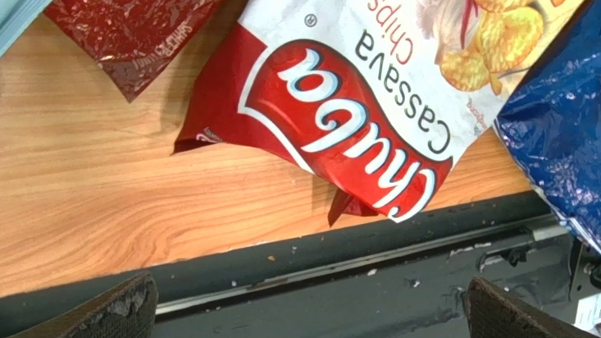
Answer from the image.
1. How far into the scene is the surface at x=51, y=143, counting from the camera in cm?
26.6
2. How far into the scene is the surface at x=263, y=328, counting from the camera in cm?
35.0
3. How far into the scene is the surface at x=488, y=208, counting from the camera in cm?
41.0
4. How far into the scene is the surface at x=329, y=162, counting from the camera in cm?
25.5
